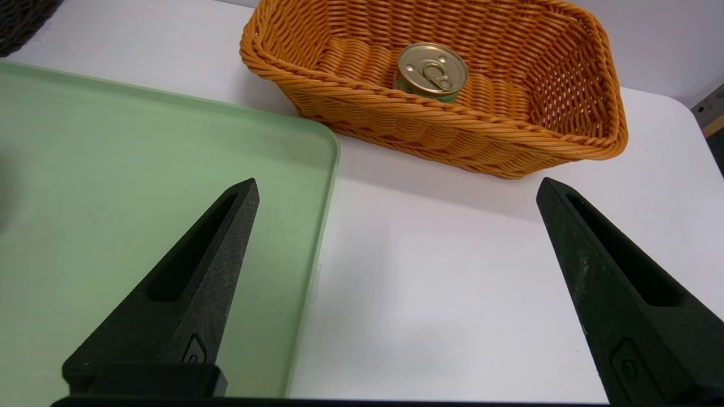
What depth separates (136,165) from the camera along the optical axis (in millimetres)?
297

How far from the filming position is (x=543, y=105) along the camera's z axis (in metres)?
0.365

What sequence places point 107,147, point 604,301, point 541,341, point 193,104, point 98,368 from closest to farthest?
point 98,368, point 604,301, point 541,341, point 107,147, point 193,104

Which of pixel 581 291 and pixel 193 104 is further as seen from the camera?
pixel 193 104

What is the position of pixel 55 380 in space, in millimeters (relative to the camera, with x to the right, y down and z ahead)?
(-185, 104, 218)

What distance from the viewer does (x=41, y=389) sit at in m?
0.214

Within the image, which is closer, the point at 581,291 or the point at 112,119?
the point at 581,291

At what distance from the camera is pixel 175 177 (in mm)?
297

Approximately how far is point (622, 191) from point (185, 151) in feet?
1.347

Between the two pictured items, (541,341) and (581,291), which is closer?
(581,291)

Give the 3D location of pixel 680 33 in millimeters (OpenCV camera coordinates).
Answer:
(333, -183, 384)

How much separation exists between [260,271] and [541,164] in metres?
0.239

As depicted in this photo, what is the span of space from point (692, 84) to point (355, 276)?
1.537 ft

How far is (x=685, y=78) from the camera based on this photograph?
42.6 centimetres

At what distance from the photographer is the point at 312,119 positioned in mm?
336

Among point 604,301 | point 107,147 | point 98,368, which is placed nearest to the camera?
point 98,368

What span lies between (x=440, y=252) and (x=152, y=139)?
26.2 cm

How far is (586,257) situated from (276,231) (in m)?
0.233

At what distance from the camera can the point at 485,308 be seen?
27.8 cm

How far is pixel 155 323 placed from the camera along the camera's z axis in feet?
0.218

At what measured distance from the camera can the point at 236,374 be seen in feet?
0.761

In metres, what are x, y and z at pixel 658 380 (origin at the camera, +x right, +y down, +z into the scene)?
(0.052, 0.031, 0.064)

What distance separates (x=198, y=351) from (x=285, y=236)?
0.212m
